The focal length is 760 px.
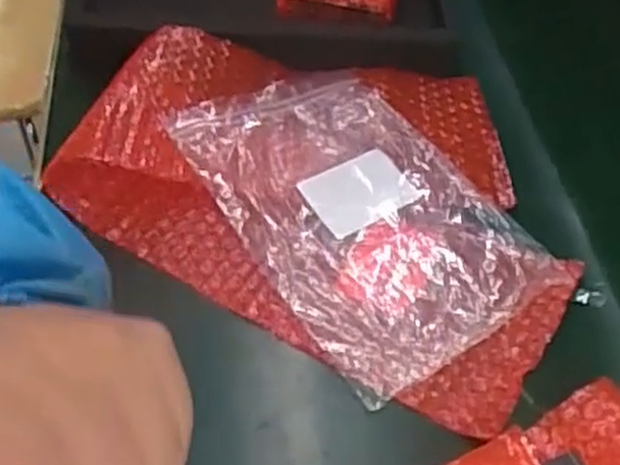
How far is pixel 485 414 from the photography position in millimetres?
403

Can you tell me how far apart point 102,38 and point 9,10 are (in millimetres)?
767

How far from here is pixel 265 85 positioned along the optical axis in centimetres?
54.6

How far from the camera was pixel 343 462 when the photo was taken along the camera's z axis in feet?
1.281

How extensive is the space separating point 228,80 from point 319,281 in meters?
0.177

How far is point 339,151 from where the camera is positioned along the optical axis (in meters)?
0.529

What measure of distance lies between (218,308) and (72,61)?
241 millimetres

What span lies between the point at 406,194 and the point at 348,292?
0.088m

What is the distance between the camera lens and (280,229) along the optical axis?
47.8 cm

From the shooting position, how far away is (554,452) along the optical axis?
387 mm

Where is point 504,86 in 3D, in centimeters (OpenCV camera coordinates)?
(15.3, -11.5, 58.6)

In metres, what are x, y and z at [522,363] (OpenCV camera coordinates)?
(0.120, 0.074, 0.423)

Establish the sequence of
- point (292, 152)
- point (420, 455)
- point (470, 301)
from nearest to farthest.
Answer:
point (420, 455) → point (470, 301) → point (292, 152)

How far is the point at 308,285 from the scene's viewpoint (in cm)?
45.6

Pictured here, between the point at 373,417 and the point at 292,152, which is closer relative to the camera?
the point at 373,417

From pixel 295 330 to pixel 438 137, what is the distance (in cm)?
19.5

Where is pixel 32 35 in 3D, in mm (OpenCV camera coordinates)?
(-435, -311, 1219)

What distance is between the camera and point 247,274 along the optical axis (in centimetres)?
46.3

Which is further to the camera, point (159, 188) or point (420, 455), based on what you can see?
point (159, 188)

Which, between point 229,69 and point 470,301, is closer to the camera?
point 470,301

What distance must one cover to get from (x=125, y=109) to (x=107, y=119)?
1.7 centimetres

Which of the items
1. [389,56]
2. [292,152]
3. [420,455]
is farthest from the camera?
[389,56]

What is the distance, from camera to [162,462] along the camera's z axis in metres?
0.183
